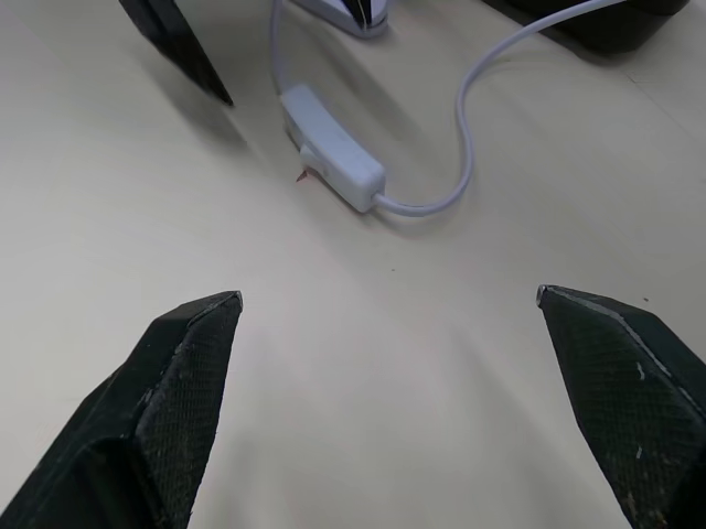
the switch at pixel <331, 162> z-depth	7.2 inches
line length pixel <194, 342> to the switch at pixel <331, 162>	4.8 inches
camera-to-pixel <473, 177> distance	8.5 inches
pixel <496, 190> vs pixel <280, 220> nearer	pixel <280, 220>
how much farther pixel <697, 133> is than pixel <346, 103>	1.7 inches
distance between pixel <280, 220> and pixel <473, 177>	3.9 inches
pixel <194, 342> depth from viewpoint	2.9 inches
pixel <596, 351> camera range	3.1 inches
